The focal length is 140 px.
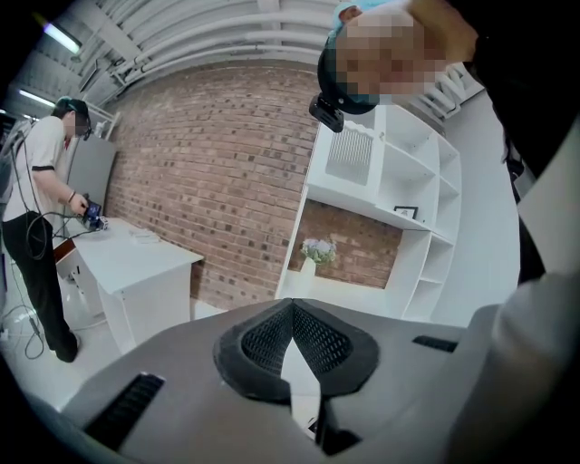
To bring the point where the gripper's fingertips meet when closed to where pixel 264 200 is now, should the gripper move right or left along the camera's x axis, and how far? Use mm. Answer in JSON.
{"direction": "left", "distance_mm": 166}

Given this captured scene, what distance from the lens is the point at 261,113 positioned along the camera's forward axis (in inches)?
30.60

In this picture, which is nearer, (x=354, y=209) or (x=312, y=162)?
(x=312, y=162)

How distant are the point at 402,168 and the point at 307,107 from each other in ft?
2.47

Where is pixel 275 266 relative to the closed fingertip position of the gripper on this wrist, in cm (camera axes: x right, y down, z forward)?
(-9.7, 17.8, 73.0)

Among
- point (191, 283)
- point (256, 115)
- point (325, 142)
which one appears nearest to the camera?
point (325, 142)

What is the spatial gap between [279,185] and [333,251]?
19.56 inches

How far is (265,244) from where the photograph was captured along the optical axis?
2.727 ft

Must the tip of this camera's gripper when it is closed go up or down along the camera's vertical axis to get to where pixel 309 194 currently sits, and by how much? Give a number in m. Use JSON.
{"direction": "up", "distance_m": 0.230}

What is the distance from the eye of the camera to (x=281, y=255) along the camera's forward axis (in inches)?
32.89

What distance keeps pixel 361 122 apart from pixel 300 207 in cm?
48.8

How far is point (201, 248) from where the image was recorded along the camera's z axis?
0.83 metres

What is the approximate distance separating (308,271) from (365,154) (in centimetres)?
58.8

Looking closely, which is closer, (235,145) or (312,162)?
(312,162)

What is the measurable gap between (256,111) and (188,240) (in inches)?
40.73

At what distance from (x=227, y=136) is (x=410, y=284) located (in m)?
1.46

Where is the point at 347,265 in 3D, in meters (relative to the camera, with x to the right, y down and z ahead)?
(0.376, 0.229, 0.840)

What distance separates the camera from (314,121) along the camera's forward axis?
782mm

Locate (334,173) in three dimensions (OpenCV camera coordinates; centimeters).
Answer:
(17.4, -22.1, 49.5)

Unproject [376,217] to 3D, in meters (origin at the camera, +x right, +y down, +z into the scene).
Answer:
(0.511, -0.073, 0.728)

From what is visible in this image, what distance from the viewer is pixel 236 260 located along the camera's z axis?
83.7 centimetres

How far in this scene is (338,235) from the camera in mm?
828

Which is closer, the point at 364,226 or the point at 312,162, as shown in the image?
the point at 312,162

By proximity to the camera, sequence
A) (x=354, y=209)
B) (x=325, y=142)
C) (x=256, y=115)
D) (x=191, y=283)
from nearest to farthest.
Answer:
(x=325, y=142)
(x=354, y=209)
(x=256, y=115)
(x=191, y=283)

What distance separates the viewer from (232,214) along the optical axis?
0.82 m

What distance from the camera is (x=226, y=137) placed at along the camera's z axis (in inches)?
31.01

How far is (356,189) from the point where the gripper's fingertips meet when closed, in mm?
507
